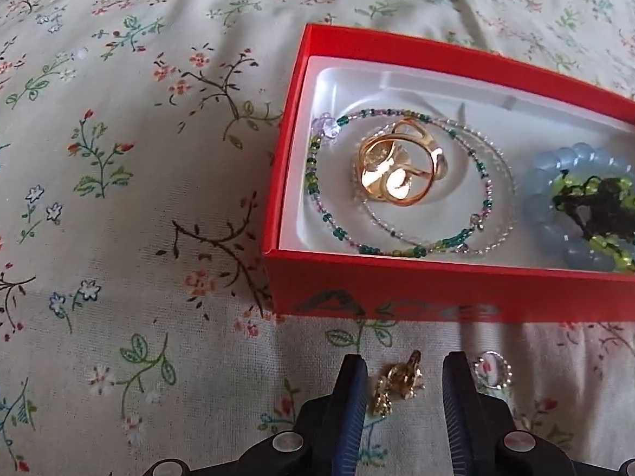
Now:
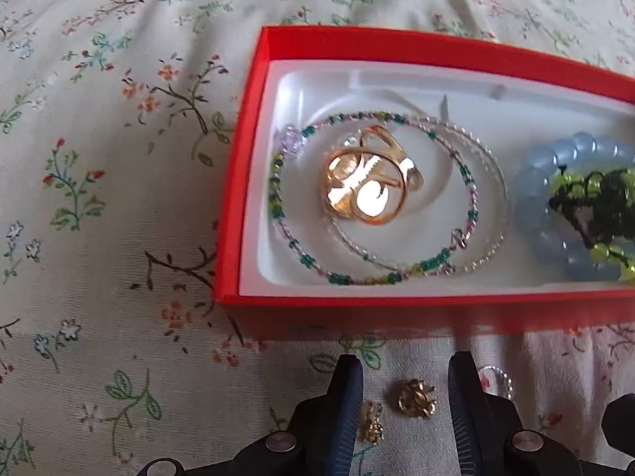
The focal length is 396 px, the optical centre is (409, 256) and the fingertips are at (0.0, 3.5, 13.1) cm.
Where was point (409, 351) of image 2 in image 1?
[419, 331]
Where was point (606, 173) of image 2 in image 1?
[603, 178]
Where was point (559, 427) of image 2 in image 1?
[554, 412]
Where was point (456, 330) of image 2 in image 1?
[463, 313]
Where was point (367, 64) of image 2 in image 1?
[397, 67]
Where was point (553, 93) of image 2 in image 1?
[559, 108]
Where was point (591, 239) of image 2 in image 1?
[590, 233]
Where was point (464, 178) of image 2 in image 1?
[480, 173]
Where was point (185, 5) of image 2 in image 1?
[216, 0]
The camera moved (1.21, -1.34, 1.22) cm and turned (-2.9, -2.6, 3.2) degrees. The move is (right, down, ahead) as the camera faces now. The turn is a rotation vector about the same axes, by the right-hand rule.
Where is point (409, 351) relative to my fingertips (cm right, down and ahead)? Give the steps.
In image 1: (419, 331)
Lens distortion: small
With the camera's turn undone = (419, 331) rotated by (2.9, 2.6, -3.2) degrees = (440, 309)
Disparity in y = 309 - 351 = -42 px
Pixels from centre = 309 - 256 = 53 px
Depth = (focal length × move down - pixels from centre × move ahead) / disparity = (396 × (-1.34) - 53 × 1.22) / (-42) = (-530.64 - 64.66) / (-42) = -595.3 / (-42) = 14.2 cm
Right of the camera = (x - centre x) × depth / focal length = (409 - 409) × 14.2 / 396 = 0.0 cm
Down from the camera = (y - centre y) × depth / focal length = (351 - 256) × 14.2 / 396 = 3.4 cm
From the fingertips = (right, down, depth) - fingertips = (0.0, 3.4, 14.2) - (0.0, 3.5, 13.1) = (0.0, -0.1, 1.1) cm
If I closed now, would that point be between the fingertips? maybe
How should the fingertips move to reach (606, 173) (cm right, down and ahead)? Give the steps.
In image 1: (603, 178)
Lens distortion: large, but it has little effect on this depth
With the camera's turn undone = (603, 178) rotated by (2.9, 2.6, -3.2) degrees = (623, 143)
Disparity in y = 143 - 173 = -30 px
Pixels from centre = 143 - 256 = -113 px
Depth = (focal length × move down - pixels from centre × move ahead) / disparity = (396 × (-1.34) - (-113) × 1.22) / (-30) = (-530.64 - (-137.86)) / (-30) = -392.78 / (-30) = 13.1 cm
Right of the camera ≈ 7.3 cm
Down from the camera ≈ -3.1 cm
From the fingertips = (right, down, depth) - fingertips = (7.3, -3.1, 13.1) - (0.0, 3.5, 13.1) = (7.3, -6.6, 0.0) cm
If I closed now, would that point be between the fingertips? no
